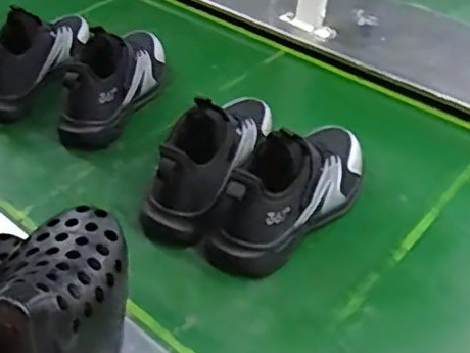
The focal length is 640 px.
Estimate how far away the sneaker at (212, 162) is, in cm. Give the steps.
Edge pixels: (243, 97), (151, 240)
Real size across the line of sight ~ 20.1 cm
Size in pixels = sqrt((243 - 151)**2 + (240 - 97)**2) = 170 px
Distance from the camera = focal length * real size / size in pixels = 640 * 20.1 / 170 = 75.7 cm
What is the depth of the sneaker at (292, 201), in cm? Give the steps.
Edge pixels: (212, 266), (349, 129)
Real size across the line of sight ~ 21.1 cm
Size in pixels = sqrt((349 - 212)**2 + (266 - 129)**2) = 194 px
Distance from the camera = focal length * real size / size in pixels = 640 * 21.1 / 194 = 69.6 cm
